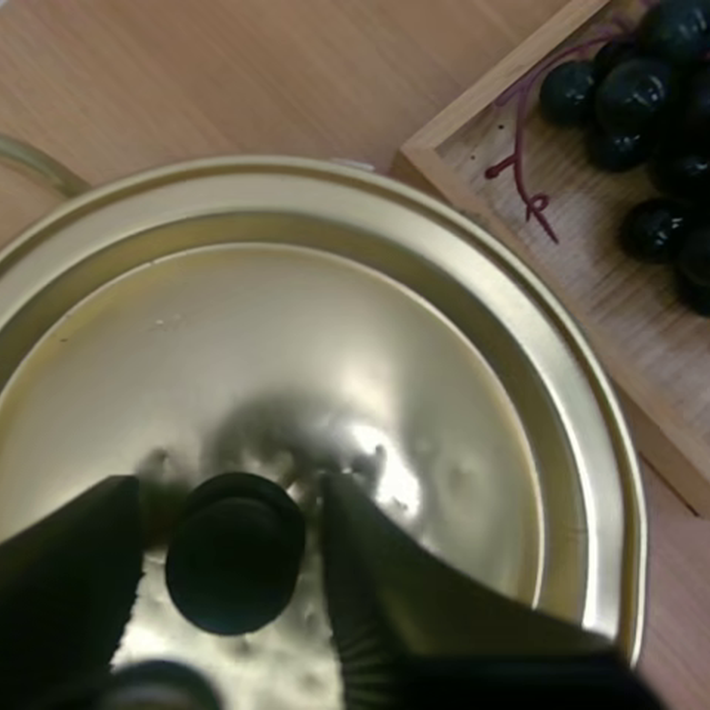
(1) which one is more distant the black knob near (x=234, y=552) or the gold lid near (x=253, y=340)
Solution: The gold lid.
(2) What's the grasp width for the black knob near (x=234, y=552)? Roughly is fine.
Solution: 25 millimeters.
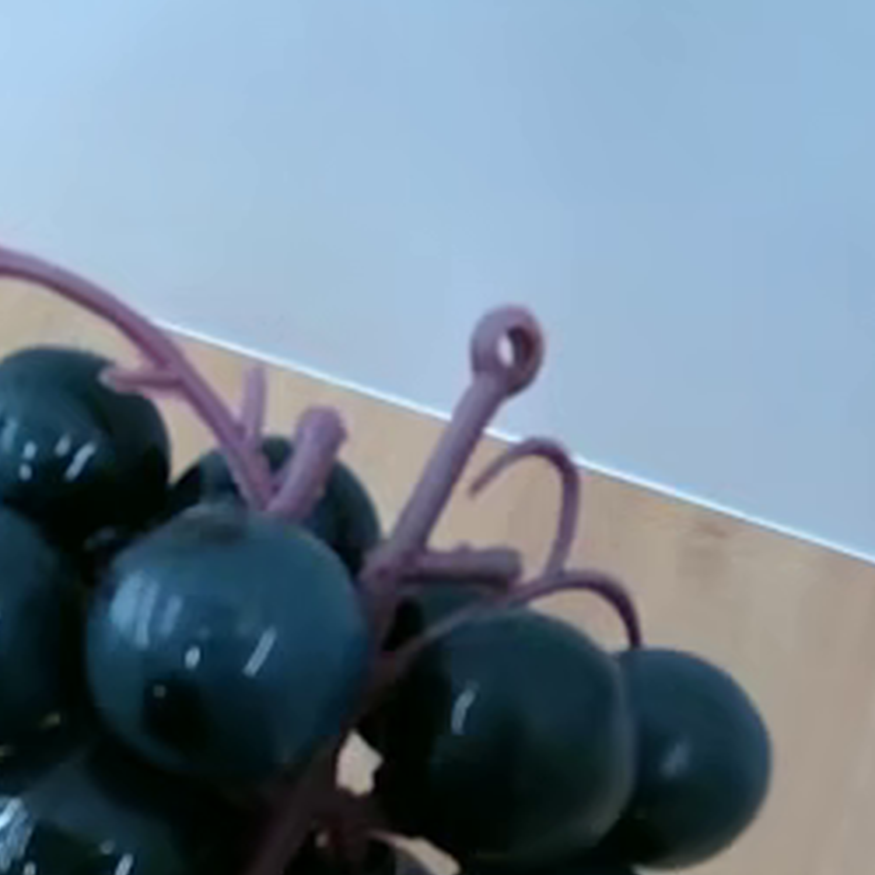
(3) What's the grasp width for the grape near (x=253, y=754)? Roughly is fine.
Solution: 22 millimeters.
